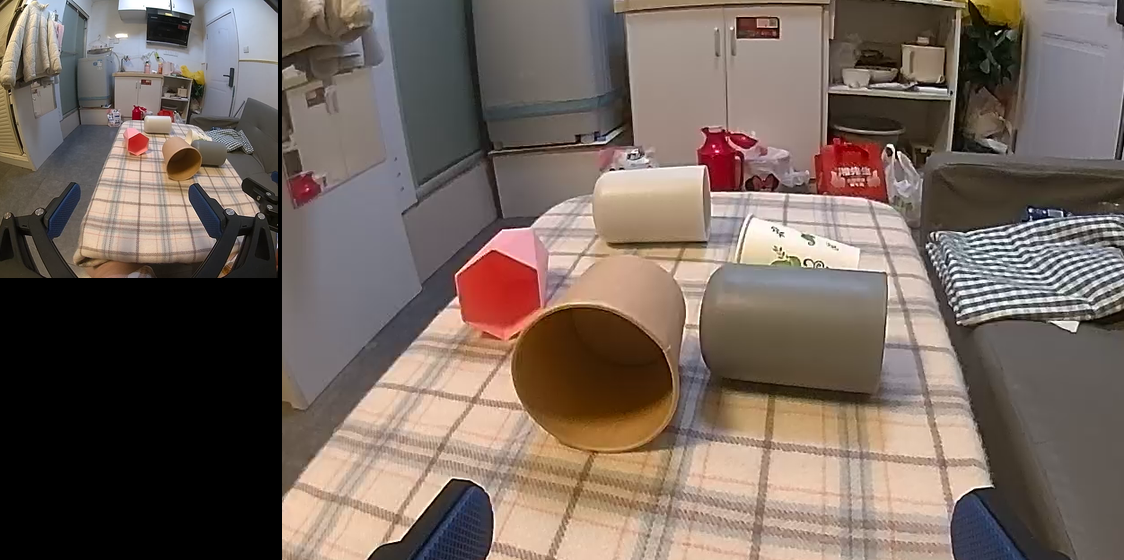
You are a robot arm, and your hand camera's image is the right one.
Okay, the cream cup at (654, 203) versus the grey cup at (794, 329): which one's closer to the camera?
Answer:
The grey cup
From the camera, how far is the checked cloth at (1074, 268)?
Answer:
78.9 cm
